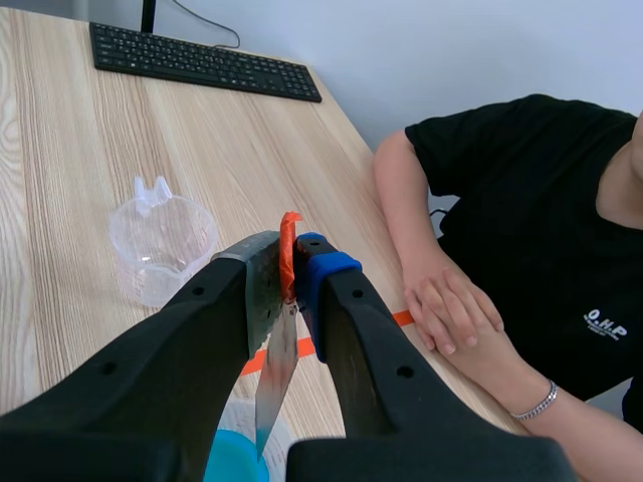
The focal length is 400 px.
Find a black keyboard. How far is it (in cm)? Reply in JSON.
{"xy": [124, 50], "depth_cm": 63.6}
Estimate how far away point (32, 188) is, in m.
0.429
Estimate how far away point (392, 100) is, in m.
0.886
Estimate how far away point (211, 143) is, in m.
0.600
